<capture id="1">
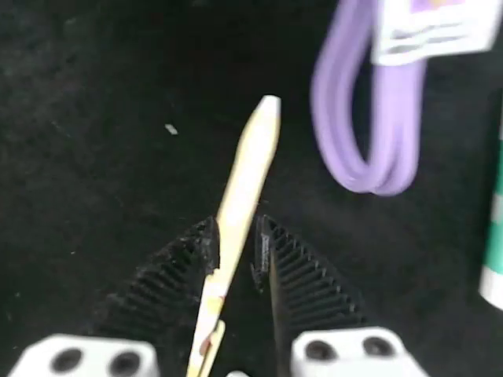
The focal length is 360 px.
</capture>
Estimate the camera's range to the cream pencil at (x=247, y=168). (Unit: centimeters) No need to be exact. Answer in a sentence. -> It's 13 cm away.
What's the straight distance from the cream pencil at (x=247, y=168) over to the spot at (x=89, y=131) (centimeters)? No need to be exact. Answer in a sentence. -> It comes to 6 cm.
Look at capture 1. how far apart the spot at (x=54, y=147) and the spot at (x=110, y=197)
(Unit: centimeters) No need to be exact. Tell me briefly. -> Estimated: 3 cm.
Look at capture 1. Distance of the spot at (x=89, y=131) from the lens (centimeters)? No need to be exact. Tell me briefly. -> Roughly 13 cm.
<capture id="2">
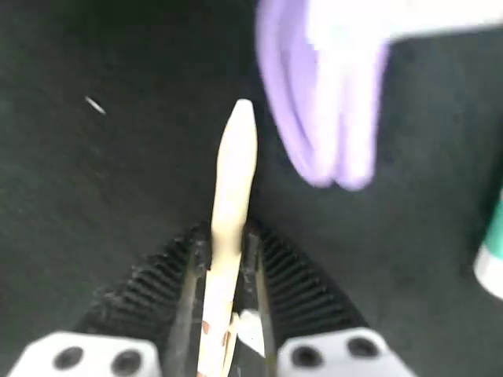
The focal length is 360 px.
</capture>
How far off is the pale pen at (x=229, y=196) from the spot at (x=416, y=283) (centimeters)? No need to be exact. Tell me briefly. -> Estimated: 8 cm.
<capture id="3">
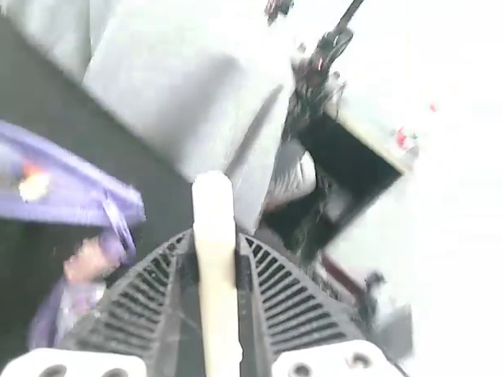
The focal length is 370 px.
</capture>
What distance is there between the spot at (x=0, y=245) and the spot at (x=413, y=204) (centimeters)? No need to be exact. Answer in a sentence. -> I'd say 141 cm.
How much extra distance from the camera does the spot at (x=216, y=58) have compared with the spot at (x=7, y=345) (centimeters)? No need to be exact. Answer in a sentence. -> I'd say 21 cm.
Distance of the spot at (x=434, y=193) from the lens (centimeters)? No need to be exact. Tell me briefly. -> Roughly 139 cm from the viewpoint.
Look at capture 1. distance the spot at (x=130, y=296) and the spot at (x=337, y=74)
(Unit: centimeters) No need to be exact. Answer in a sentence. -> That's roughly 9 cm.
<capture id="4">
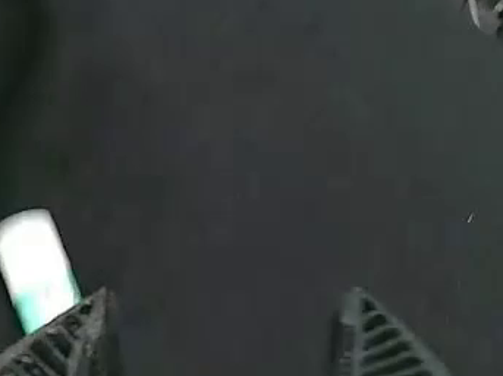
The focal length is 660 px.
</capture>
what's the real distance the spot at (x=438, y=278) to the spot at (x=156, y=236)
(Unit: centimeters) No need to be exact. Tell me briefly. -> About 12 cm apart.
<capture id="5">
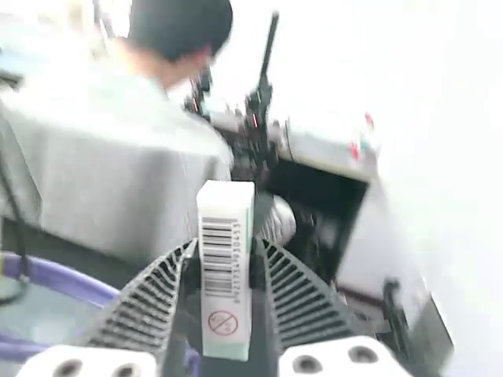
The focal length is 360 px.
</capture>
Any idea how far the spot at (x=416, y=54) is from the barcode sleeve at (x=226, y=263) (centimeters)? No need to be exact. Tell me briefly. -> About 147 cm apart.
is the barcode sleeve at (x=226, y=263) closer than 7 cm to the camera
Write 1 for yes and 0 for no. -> 0
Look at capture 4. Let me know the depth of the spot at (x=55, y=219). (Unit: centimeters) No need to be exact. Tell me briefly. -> 24 cm or so.
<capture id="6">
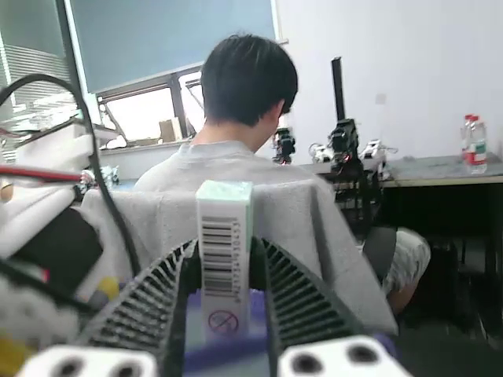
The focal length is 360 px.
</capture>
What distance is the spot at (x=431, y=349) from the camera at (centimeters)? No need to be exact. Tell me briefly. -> Roughly 36 cm.
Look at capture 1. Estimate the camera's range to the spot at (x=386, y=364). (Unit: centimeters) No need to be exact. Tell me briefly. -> 7 cm.
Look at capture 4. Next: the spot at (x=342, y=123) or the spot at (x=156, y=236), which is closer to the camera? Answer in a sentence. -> The spot at (x=156, y=236) is closest.
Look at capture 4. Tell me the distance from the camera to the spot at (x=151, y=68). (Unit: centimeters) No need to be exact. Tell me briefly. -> 28 cm.
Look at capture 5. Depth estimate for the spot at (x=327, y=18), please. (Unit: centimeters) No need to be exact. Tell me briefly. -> Close to 140 cm.
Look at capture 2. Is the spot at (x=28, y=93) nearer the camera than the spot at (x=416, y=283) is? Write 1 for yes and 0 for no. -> 1
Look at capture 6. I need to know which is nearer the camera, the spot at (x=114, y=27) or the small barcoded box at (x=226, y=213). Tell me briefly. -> Closer: the small barcoded box at (x=226, y=213)
